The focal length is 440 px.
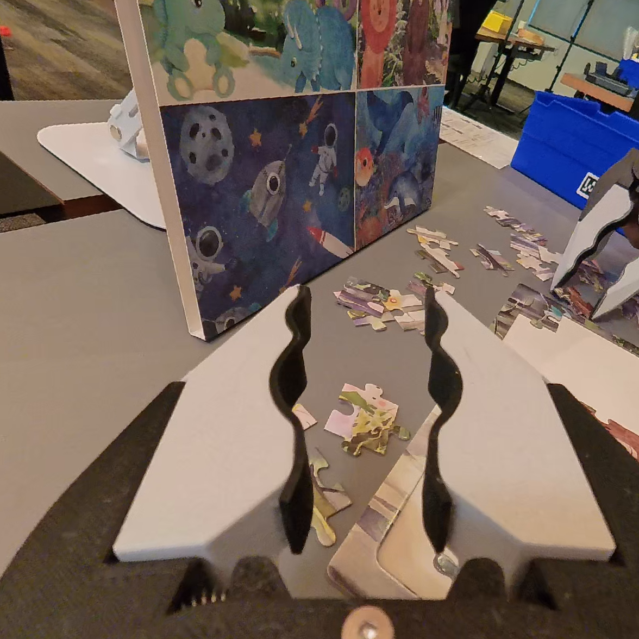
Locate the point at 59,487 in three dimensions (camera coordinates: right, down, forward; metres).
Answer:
(-0.092, 0.062, 0.171)

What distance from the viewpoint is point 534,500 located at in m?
0.065

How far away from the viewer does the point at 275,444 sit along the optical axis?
0.080 metres

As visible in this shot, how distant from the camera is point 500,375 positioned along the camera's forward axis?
0.298 feet

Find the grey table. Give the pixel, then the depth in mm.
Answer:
(23, 351), 215 mm

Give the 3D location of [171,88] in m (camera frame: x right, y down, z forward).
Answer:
(-0.055, -0.090, 0.184)

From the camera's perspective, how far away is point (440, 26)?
0.354 meters

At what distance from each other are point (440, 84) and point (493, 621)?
42.1cm

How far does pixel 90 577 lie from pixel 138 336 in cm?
18.4

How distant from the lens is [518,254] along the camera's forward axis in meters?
0.412

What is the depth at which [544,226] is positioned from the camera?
48.7 cm

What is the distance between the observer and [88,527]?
0.069m

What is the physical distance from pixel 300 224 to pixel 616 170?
0.281m

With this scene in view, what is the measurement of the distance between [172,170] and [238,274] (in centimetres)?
6.4

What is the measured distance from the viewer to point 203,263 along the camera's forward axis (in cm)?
22.1
